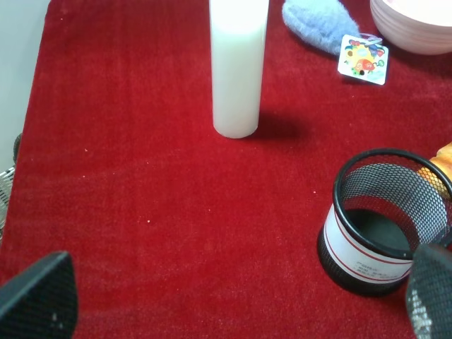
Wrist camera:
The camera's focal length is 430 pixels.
[request] sideways offset the cup at 391,207 vs gripper
Round it. Tell me briefly.
[reply] 0.14 m right, more or less.
[request] For this frame, decide whether the end effector is aligned with the candle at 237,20 to within 0.02 m. Write 1 for yes and 0 for no.
[reply] 0
[request] Advance the TCP 0.1 m along its approach direction: would it remain short of the cup at 391,207? Write 1 for yes and 0 for no.
[reply] 1
[request] How far in the gripper's pointing direction does the candle lie beyond the fingertips? Round it. Tell me briefly.
[reply] Something like 0.26 m.
